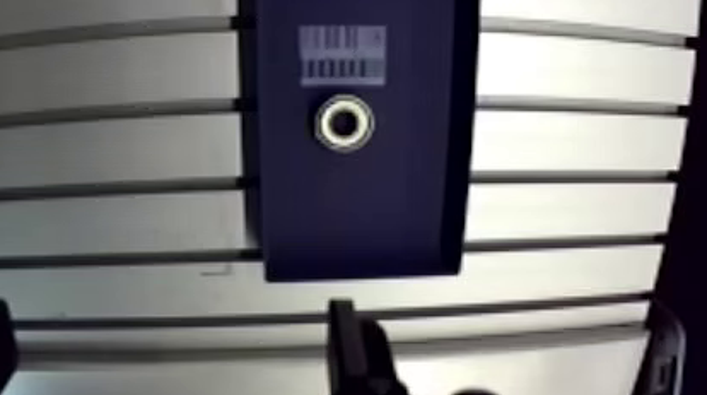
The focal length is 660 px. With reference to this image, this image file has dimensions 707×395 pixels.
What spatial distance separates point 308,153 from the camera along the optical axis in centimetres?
39.7

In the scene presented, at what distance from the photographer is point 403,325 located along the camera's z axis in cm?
46.2

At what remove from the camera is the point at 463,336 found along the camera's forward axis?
1.548 feet

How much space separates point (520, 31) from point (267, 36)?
159mm

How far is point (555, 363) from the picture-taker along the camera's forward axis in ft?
1.576

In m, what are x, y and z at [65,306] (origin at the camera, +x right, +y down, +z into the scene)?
(-0.198, 0.075, 0.418)

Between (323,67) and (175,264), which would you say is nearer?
(323,67)

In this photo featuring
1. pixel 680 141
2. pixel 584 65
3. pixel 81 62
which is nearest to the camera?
pixel 81 62

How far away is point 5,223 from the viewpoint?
39.1 centimetres

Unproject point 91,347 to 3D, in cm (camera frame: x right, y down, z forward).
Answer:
(-18.7, 10.7, 43.5)

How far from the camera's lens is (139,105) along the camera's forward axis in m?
0.384

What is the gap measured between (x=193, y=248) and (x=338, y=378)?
302 millimetres

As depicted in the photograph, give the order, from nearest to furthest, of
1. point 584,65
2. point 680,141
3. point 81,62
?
point 81,62
point 584,65
point 680,141

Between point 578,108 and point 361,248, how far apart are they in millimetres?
175

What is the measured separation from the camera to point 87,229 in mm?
401

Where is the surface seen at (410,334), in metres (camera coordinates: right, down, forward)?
(0.042, 0.098, 0.465)

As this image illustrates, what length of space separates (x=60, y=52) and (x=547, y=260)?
35.5cm

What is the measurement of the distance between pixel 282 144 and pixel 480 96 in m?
0.129

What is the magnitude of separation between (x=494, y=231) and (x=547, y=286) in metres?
0.066

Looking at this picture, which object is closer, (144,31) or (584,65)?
(144,31)

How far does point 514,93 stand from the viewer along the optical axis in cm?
40.8

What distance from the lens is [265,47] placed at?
37.0 centimetres
